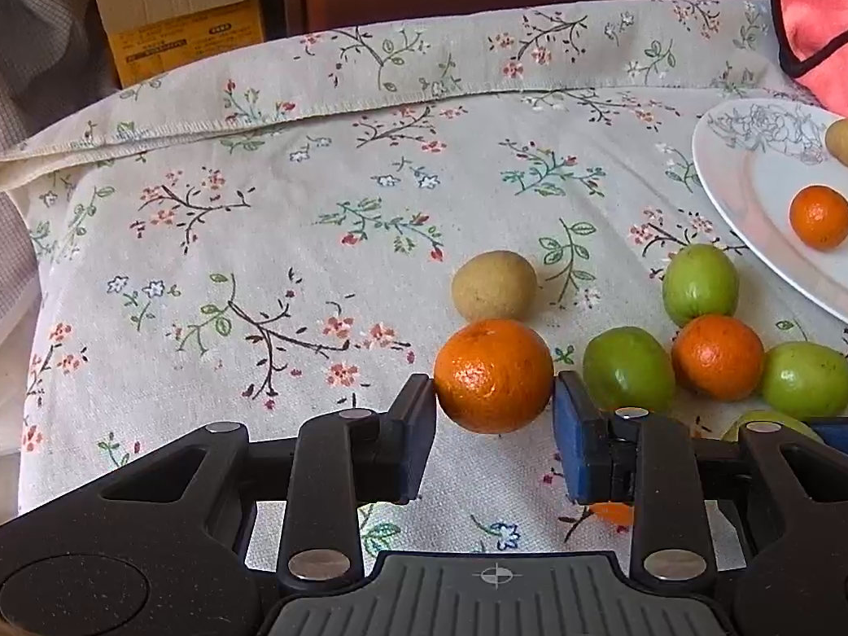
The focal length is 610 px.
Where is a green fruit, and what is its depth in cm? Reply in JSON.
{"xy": [627, 367], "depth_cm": 17.8}
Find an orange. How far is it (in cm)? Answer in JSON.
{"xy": [496, 367], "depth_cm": 14.5}
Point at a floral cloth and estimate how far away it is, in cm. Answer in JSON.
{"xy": [251, 231], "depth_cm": 23.4}
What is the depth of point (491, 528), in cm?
16.1
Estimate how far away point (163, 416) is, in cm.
17.1
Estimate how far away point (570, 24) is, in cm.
33.0
